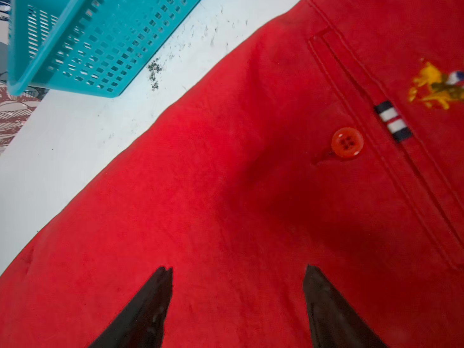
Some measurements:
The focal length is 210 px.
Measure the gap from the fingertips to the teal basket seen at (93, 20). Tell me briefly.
10.3 in, roughly.

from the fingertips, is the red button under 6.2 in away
Yes

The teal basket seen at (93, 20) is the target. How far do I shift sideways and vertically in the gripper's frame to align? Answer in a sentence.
It's 5.6 in left and 4.1 in up.

